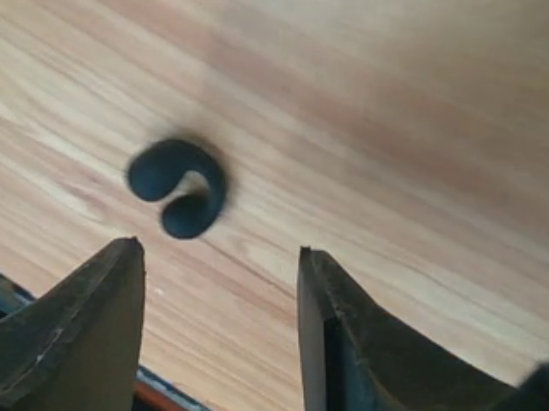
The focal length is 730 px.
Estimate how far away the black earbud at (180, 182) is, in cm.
18.4
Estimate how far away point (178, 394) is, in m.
0.26
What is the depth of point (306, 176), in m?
0.17
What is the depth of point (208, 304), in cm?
21.4
